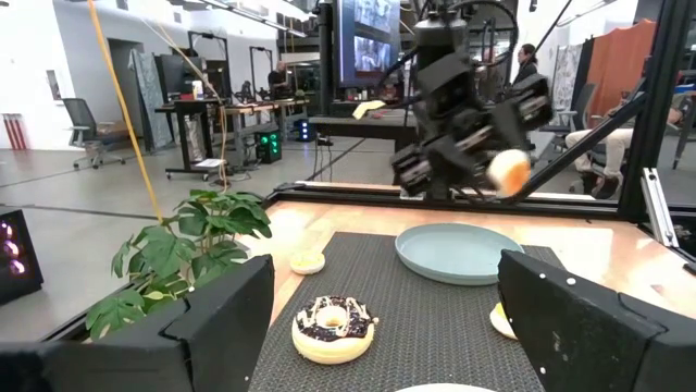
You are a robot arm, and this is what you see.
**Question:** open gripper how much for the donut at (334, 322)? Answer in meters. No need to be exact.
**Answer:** 0.08m wide.

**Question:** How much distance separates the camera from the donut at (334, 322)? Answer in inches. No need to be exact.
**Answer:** The depth is 14in.

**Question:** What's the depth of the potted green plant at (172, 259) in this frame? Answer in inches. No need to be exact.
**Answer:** It's roughly 14in from the lens.

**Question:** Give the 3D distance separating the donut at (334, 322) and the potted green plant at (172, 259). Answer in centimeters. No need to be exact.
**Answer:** Close to 17cm.

